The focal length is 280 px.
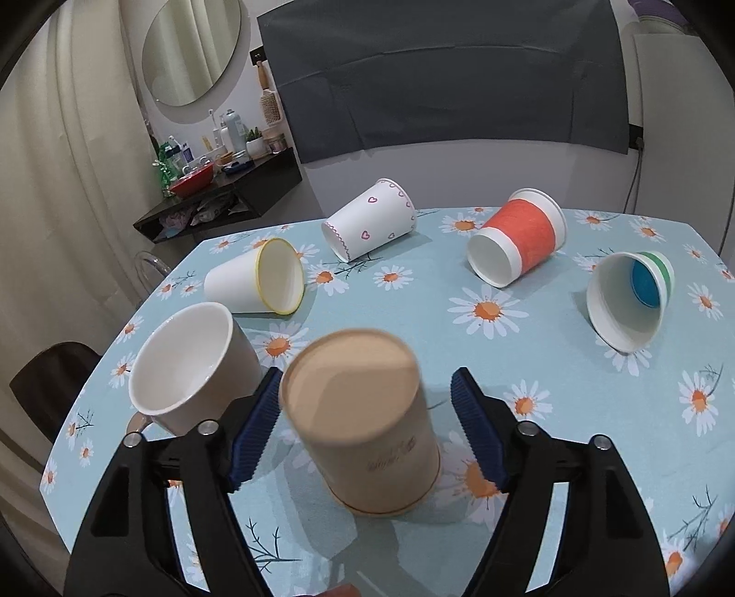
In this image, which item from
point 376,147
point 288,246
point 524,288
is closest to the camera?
point 524,288

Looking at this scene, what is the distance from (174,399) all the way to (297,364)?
0.149m

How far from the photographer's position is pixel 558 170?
68.3 cm

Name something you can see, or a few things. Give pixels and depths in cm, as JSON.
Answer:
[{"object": "brown paper cup", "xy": [368, 427], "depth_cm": 8.2}, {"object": "daisy tablecloth", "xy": [414, 303], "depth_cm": 24.7}, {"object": "beige mug", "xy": [193, 368], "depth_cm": 20.1}]

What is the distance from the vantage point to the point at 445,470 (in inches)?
5.38

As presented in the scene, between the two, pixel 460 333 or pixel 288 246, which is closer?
pixel 460 333

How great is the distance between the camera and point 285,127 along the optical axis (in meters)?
0.815

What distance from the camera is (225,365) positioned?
0.147 metres

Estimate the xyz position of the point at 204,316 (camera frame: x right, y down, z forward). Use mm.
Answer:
(-124, 12, 192)

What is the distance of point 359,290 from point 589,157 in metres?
0.915

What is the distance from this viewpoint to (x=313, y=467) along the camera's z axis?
15.3cm

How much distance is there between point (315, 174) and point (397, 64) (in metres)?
0.478

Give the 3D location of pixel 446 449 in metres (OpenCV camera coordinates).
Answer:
(0.047, 0.089, 0.147)

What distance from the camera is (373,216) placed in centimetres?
29.0

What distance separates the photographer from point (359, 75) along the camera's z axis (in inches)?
25.65

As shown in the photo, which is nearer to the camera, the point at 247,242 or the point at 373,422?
the point at 373,422

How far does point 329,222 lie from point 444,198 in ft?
2.287

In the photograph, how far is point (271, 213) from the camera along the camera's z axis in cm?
107.5
